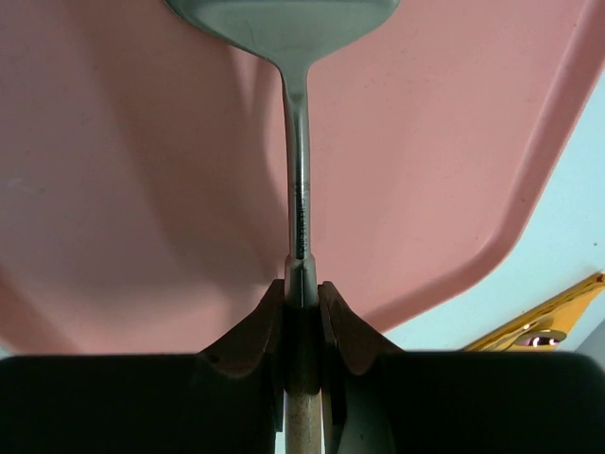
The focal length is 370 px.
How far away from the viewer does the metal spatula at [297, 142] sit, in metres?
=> 0.103 metres
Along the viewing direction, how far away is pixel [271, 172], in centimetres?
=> 12.1 centimetres
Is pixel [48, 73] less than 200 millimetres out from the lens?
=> Yes
